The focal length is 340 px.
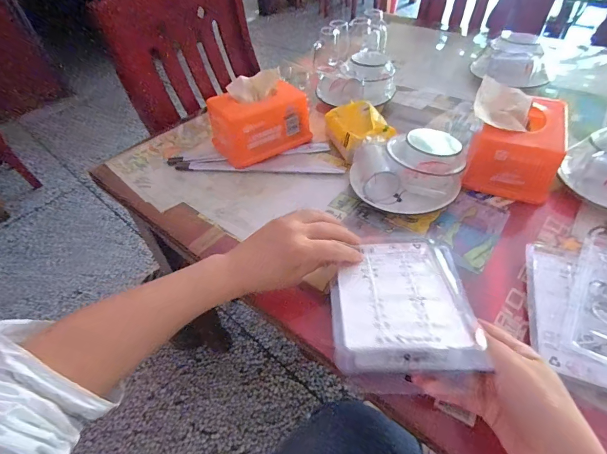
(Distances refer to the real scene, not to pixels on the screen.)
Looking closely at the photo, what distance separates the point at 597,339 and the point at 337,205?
32.8 centimetres

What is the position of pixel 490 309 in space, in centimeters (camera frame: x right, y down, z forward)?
(20.9, 9.2, 38.2)

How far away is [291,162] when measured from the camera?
0.593 m

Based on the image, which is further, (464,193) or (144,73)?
(144,73)

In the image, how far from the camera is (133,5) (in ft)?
2.147

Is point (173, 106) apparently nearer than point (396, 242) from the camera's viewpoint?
No

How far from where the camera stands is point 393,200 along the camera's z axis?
495mm

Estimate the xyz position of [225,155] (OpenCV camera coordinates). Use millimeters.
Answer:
(-139, -127, 604)

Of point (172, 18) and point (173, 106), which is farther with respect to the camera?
point (173, 106)

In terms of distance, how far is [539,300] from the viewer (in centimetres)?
36.6

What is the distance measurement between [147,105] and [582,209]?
0.828 metres

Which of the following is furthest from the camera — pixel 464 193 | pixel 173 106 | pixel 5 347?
pixel 173 106

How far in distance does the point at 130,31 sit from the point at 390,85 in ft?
1.691

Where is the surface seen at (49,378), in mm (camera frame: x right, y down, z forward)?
(-196, 117, 264)

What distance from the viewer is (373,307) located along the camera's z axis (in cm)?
33.6

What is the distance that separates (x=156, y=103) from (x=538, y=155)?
0.755 metres

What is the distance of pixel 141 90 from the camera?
28.95 inches

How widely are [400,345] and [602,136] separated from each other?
0.464m

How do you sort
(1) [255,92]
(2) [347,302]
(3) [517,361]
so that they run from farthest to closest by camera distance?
1. (1) [255,92]
2. (2) [347,302]
3. (3) [517,361]

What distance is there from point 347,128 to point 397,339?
0.414 m

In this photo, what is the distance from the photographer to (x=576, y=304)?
34.9 centimetres

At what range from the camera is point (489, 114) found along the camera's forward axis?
476mm

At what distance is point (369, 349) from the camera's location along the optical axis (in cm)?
30.2
